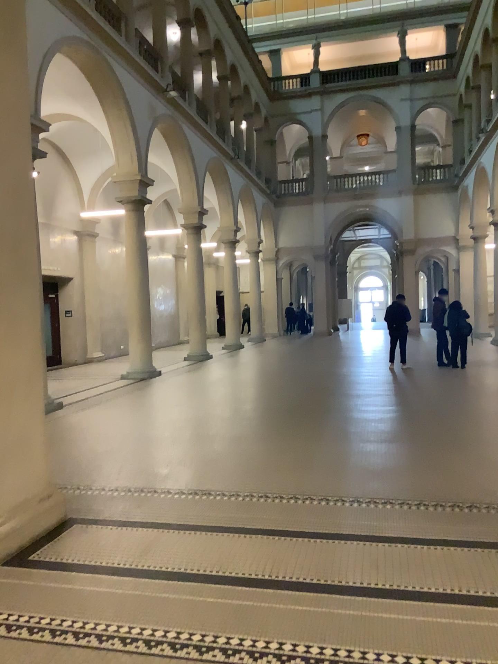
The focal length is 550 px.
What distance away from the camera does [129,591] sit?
3023 millimetres

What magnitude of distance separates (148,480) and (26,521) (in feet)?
4.09

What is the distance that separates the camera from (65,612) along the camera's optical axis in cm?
284

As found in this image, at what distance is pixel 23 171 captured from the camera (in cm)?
399

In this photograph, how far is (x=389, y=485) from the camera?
451cm

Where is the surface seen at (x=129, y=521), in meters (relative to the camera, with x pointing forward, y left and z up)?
(4.03, 0.87, -1.44)

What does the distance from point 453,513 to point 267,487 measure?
146cm

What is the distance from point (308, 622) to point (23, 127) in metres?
3.73

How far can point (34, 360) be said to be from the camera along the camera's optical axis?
399cm

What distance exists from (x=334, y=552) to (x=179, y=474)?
187cm

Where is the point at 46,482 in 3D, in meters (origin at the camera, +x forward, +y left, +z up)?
(4.18, 1.53, -1.20)

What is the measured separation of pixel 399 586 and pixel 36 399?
8.95ft

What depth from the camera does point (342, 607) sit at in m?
2.79

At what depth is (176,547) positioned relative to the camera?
3586 mm

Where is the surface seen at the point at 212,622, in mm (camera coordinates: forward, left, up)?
(2707, 173, -1466)

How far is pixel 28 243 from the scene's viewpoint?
13.0 feet

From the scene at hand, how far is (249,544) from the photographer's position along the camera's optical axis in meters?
3.59
